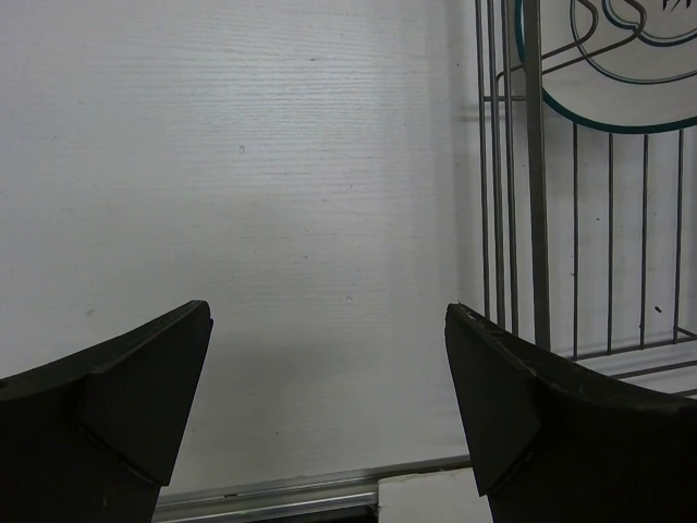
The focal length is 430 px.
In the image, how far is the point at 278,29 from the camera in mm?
271

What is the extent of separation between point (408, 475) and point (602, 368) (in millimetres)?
183

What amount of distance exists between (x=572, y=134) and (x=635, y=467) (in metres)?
0.320

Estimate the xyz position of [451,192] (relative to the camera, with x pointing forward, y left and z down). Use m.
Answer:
(0.306, -0.080, -0.052)

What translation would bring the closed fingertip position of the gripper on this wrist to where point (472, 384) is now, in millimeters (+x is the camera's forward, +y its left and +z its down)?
(-30, -42, 16)

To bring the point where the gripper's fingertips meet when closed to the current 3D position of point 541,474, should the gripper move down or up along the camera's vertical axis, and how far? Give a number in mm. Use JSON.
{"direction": "down", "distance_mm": 22}

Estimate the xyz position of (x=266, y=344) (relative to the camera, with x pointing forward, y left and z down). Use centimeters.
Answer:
(29.6, 5.1, 5.5)

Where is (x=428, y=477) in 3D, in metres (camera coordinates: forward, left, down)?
(0.327, -0.068, 0.163)

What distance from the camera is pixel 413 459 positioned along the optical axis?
1.079 ft

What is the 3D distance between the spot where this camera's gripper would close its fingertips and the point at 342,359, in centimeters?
16.6

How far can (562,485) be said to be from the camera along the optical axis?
0.071 metres

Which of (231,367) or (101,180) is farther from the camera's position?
(231,367)

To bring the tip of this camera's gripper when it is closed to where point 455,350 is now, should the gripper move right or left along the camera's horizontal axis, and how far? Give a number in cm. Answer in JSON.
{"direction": "right", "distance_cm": 4.2}

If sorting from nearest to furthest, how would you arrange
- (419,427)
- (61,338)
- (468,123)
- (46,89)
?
1. (46,89)
2. (61,338)
3. (468,123)
4. (419,427)

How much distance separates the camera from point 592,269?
33.7cm

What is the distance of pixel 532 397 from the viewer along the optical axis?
82 mm

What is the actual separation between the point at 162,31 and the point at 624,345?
41.5cm

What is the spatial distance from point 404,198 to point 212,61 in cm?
15.3

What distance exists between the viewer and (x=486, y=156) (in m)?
0.307

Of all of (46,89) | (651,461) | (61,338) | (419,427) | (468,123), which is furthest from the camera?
(419,427)

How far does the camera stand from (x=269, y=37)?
0.270m

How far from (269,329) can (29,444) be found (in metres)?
0.230

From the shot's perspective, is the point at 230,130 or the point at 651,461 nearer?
the point at 651,461

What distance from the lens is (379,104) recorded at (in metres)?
0.289

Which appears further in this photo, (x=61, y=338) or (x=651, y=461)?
(x=61, y=338)

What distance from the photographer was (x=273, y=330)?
29.6 cm

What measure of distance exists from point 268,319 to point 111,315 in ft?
0.330
